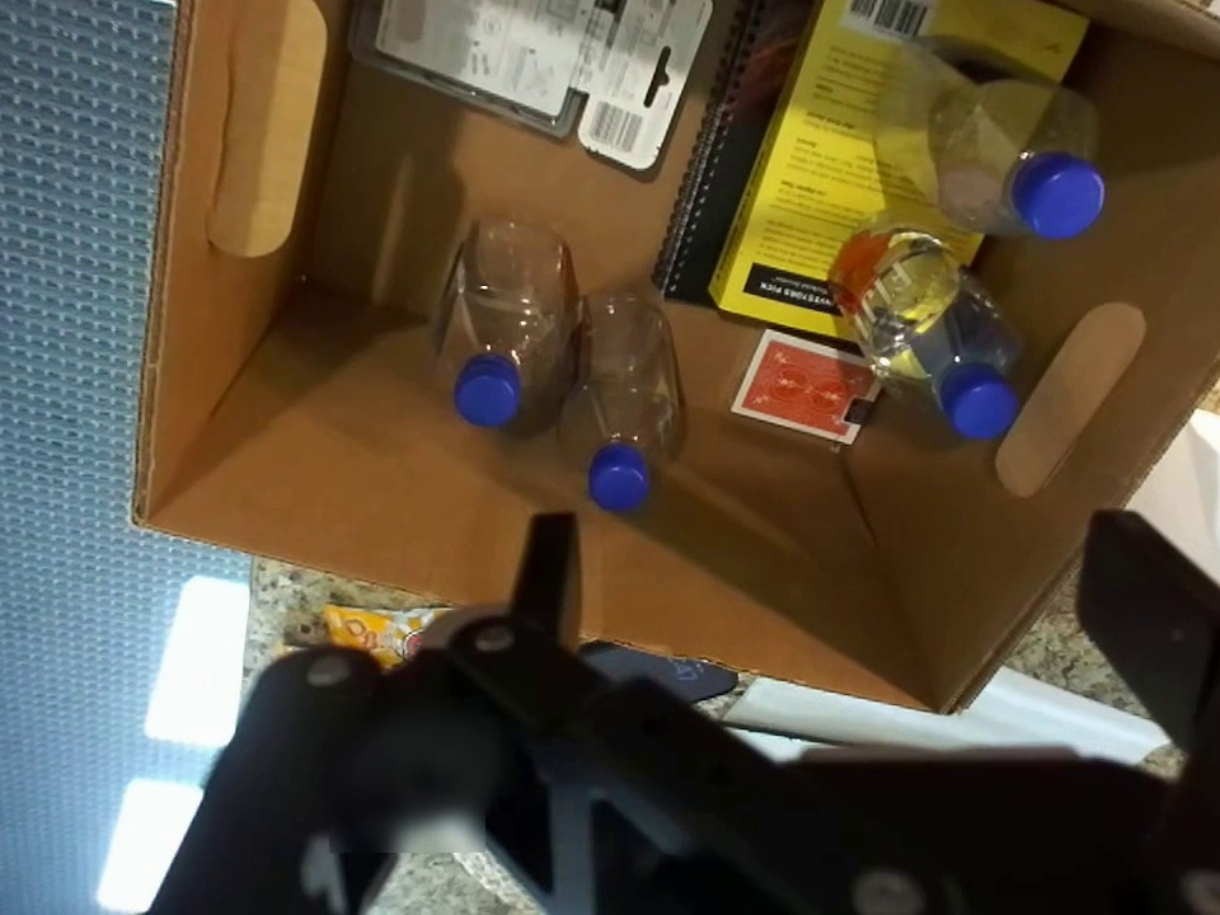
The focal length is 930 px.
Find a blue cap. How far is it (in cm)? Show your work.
Location: (1055, 182)
Endpoints: (1058, 153), (1058, 238)
Apparent span = 238 - 153 = 85 px
Real span ≈ 3.1 cm
Depth = focal length · real span / apparent span = 930 · 3.1 / 85 = 33.9 cm
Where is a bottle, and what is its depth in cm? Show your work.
Location: (937, 338)
Endpoints: (876, 371), (986, 294)
Apparent span = √((986 - 876)² + (371 - 294)²) = 134 px
Real span ≈ 6.5 cm
Depth = focal length · real span / apparent span = 930 · 6.5 / 134 = 45.1 cm
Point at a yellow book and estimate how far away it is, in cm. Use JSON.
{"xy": [817, 192], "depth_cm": 53.1}
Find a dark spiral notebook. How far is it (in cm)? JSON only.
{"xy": [699, 217], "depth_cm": 55.0}
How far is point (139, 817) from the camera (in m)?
2.212
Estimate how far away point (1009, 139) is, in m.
0.387
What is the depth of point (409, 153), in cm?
53.3
